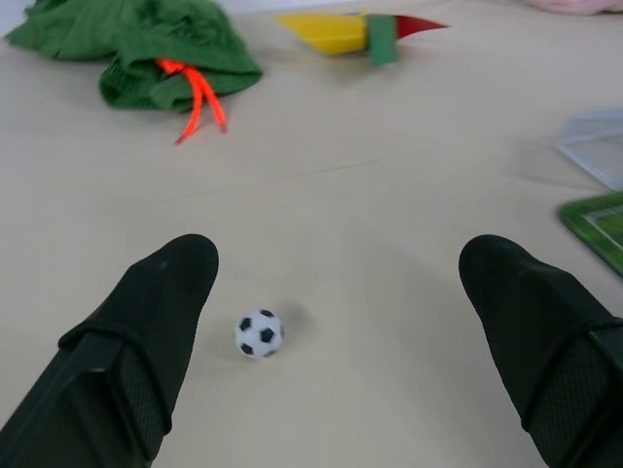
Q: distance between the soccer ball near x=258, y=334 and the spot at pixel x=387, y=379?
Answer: ~6 cm
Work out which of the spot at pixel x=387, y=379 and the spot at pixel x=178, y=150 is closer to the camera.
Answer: the spot at pixel x=387, y=379
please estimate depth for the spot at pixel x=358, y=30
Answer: ~42 cm
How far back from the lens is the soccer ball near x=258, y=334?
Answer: ~18 cm
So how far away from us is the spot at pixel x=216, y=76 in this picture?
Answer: ~38 cm
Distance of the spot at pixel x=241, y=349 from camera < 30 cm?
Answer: yes
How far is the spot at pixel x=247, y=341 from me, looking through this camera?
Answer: ~18 cm
